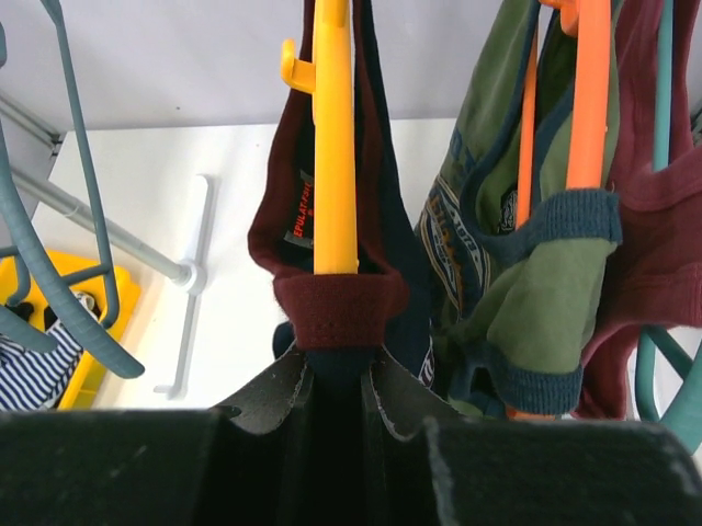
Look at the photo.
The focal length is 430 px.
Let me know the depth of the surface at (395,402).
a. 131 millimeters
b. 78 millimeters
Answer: b. 78 millimeters
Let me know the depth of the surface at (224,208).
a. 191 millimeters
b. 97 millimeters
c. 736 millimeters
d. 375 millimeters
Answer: c. 736 millimeters
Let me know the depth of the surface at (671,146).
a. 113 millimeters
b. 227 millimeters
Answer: b. 227 millimeters
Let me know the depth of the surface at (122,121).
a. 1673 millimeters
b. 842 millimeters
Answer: b. 842 millimeters
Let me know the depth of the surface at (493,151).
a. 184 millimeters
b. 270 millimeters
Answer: b. 270 millimeters
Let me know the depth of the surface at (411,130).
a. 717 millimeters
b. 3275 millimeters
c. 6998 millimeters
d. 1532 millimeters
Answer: a. 717 millimeters
